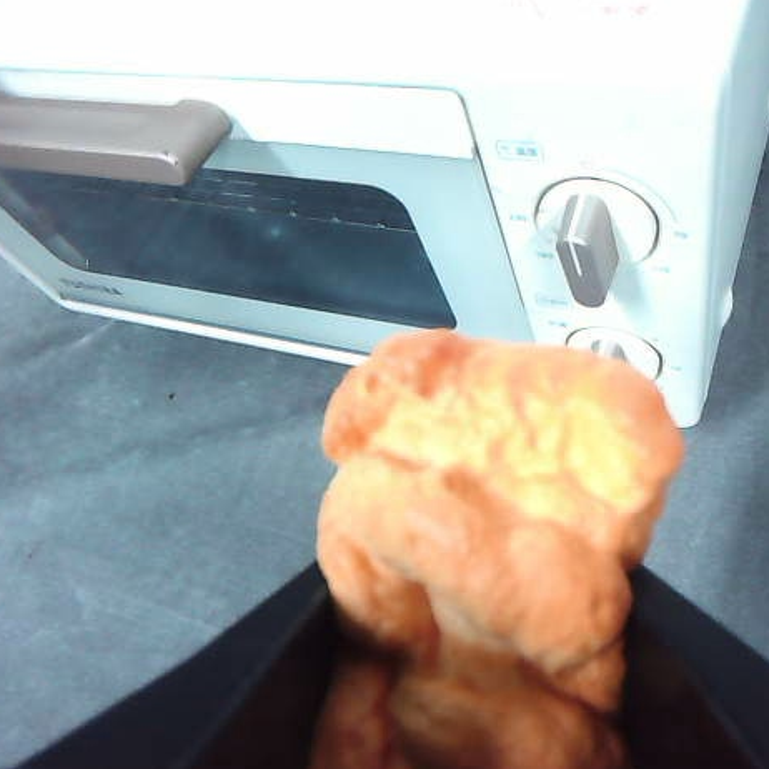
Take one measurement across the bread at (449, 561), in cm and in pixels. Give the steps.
Actual size ≈ 4.1 cm
Edges: (319, 558), (632, 566)
Size in pixels = √((632 − 319)² + (566 − 558)²) = 313 px
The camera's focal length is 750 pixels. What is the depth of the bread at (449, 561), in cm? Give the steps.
Distance = focal length × actual size / size in pixels = 750 × 4.1 / 313 = 9.8 cm
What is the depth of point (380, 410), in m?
0.100
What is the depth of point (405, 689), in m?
0.093
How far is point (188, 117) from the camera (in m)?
0.227
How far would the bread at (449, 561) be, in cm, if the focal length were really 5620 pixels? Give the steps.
Distance = focal length × actual size / size in pixels = 5620 × 4.1 / 313 = 73.6 cm
